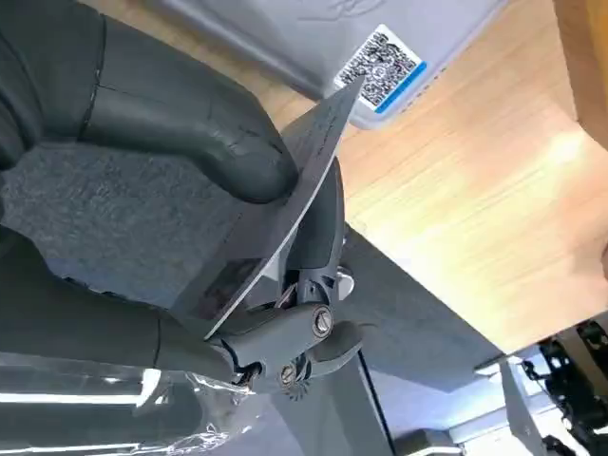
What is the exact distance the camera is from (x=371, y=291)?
189.2cm

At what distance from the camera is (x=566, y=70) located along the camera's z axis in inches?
7.93

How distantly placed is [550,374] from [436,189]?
1.904 m

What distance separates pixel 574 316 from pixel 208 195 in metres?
0.946

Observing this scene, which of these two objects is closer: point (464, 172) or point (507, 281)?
point (464, 172)

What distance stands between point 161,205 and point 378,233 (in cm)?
102.6

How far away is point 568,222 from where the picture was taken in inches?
12.30

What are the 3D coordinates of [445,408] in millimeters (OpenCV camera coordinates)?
(1429, 1845, 4227)

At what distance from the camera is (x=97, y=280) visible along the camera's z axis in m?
1.345

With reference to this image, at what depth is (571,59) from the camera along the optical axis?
0.627 ft

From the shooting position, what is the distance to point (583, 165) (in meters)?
0.263

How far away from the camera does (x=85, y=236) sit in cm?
118.0

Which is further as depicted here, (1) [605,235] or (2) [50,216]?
(2) [50,216]

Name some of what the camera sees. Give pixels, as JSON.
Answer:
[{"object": "card", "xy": [273, 228]}]

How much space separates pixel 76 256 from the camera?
4.059ft

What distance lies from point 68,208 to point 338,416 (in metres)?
0.896

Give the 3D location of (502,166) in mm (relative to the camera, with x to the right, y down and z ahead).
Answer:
(114, -35, 242)

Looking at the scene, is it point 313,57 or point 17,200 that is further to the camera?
point 17,200
